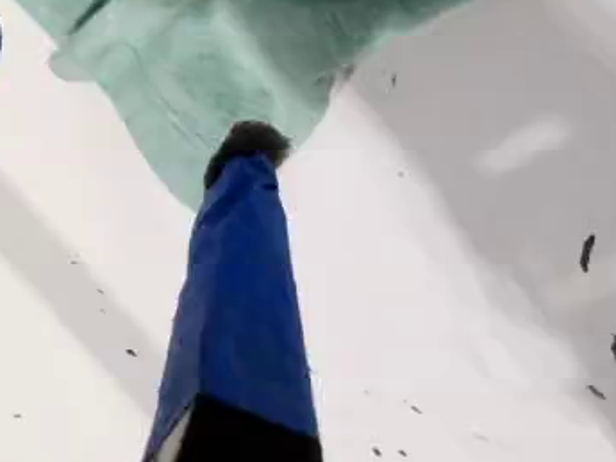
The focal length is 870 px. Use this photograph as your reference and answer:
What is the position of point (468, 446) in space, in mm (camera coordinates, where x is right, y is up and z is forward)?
(49, -67, 284)

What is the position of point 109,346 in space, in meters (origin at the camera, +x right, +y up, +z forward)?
(-0.073, -0.043, 0.317)

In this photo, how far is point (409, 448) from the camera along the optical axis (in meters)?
0.292

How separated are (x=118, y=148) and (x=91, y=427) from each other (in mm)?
137

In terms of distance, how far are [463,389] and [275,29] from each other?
0.410ft

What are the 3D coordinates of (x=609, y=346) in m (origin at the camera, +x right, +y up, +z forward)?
(0.079, -0.031, 0.246)

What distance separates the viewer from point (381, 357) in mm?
273

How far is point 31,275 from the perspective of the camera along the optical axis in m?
0.309

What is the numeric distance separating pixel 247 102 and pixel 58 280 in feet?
0.408

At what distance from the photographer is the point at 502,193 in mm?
228

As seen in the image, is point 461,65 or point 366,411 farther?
point 366,411

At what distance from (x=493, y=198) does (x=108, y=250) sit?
129 mm

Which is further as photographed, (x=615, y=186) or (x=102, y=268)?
(x=102, y=268)

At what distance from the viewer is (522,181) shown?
22.4 centimetres

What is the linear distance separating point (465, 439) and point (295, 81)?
13.1 centimetres

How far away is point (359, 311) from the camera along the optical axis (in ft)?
0.869

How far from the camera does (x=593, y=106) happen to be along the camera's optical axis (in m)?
0.208

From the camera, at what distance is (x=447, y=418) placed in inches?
11.02

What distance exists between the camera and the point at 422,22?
20.3 cm

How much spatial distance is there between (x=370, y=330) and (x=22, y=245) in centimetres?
12.6
